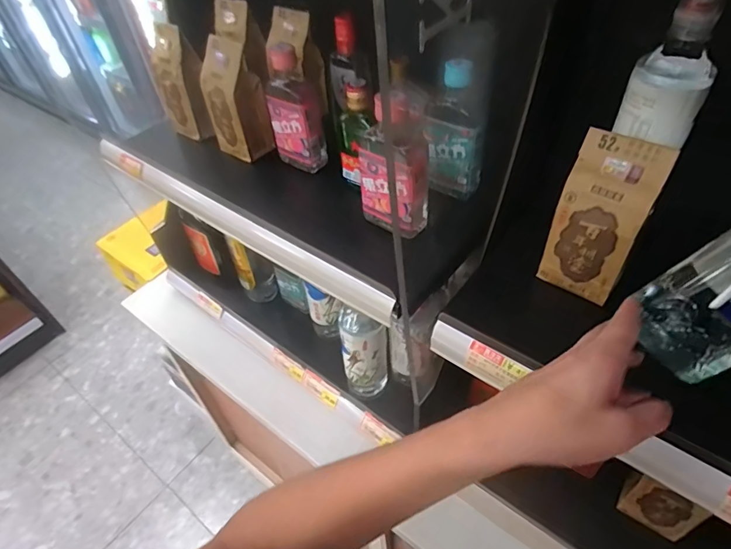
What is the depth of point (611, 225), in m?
0.381
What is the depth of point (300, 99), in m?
0.548
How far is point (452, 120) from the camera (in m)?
0.492
